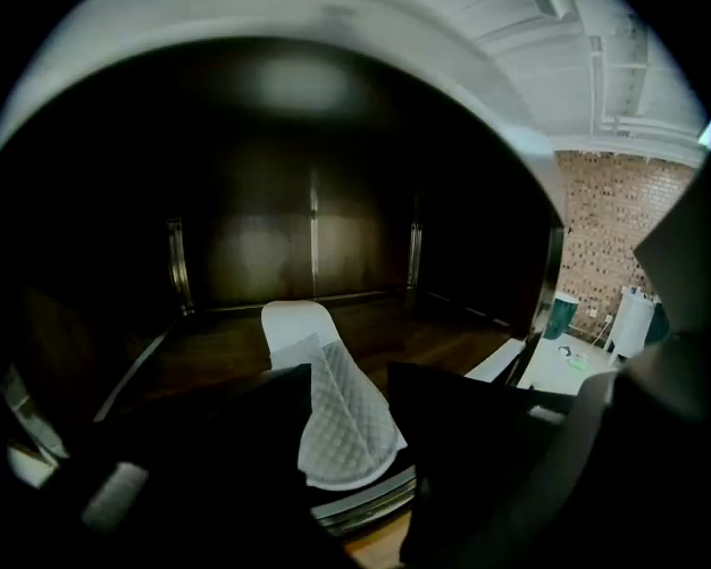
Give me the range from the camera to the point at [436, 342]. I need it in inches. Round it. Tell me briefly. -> The point at [436, 342] is at a depth of 12in.
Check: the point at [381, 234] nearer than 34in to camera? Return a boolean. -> True
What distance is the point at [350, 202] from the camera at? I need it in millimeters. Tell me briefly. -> The point at [350, 202] appears at a camera distance of 453mm.
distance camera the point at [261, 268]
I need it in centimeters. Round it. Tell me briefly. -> In camera coordinates, the point at [261, 268] has a depth of 41cm.
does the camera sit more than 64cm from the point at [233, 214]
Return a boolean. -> False
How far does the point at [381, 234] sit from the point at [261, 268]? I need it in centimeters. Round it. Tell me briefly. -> The estimated distance from the point at [381, 234] to the point at [261, 268] is 36cm.
